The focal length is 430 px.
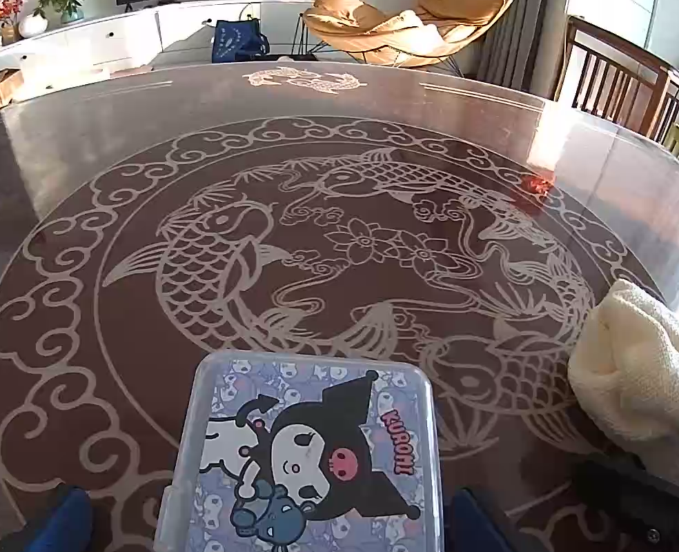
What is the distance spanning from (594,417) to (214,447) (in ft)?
0.418

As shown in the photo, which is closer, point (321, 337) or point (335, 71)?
point (321, 337)

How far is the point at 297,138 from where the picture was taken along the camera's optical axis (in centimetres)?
26.2

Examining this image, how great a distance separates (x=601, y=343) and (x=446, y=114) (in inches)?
10.58

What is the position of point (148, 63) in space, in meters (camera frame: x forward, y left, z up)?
(2.271, 1.108, 1.419)

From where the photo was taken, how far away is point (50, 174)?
213 mm

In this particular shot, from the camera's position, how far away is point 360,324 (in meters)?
0.147

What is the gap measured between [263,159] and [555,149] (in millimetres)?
272

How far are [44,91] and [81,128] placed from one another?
2749 mm

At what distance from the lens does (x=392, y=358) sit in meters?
0.138

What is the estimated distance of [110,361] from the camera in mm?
121

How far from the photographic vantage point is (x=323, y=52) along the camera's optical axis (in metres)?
2.474

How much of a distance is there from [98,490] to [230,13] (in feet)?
9.028

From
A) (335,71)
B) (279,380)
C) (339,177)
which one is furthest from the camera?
(335,71)

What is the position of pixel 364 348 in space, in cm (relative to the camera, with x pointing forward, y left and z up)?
(14.0, -0.8, -2.4)

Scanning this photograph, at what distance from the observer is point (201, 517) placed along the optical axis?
0.070m

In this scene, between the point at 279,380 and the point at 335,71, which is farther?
the point at 335,71

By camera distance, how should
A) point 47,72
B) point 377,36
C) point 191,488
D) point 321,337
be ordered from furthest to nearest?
point 47,72 → point 377,36 → point 321,337 → point 191,488

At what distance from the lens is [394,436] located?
9.0 centimetres

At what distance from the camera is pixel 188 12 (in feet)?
6.960

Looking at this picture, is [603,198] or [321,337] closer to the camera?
[321,337]

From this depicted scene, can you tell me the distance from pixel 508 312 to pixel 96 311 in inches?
6.27

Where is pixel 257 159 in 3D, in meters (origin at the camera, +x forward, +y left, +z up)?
(0.234, 0.044, 0.068)
